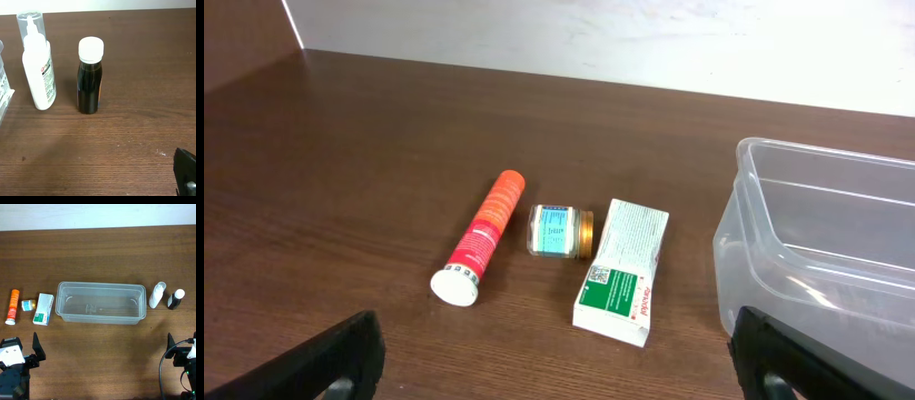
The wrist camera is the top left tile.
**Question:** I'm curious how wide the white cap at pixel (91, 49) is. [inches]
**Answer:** Somewhere near 1.2 in.

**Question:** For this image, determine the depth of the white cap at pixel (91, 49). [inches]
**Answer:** Around 8.2 in.

